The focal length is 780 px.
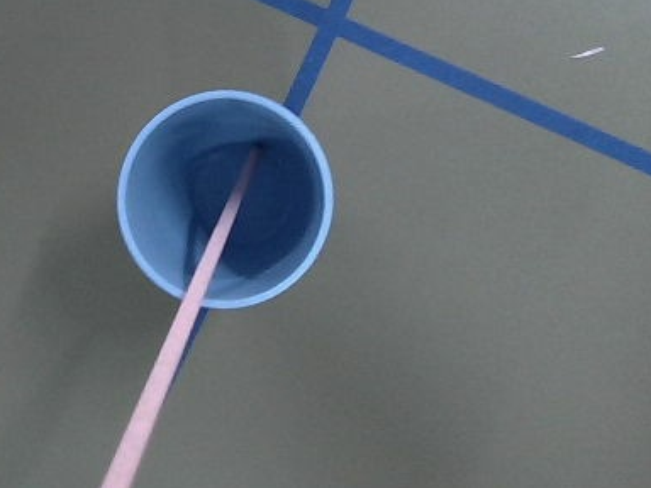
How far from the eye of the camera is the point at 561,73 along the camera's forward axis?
387 millimetres

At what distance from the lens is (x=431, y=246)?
39.3cm

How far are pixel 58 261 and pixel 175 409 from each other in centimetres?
9.5

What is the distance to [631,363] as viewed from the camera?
402mm

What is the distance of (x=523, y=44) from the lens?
1.264 feet

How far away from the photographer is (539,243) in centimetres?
39.5

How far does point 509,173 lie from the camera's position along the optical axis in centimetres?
39.1

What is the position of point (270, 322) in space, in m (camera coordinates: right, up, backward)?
(-0.028, -0.039, -0.394)

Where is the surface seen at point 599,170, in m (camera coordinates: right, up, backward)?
(0.132, 0.036, -0.392)

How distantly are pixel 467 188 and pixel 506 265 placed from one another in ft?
0.137

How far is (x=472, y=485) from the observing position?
405 millimetres

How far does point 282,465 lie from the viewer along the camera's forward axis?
401mm

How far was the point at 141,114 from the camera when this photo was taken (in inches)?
14.99

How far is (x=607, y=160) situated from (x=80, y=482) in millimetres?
306

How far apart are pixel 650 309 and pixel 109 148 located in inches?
10.87

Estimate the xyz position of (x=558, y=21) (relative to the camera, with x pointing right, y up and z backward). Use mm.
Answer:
(112, 108, -385)

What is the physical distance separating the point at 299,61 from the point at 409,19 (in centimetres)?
5.8

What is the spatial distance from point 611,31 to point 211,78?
0.640 feet

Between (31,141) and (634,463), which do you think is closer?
(31,141)
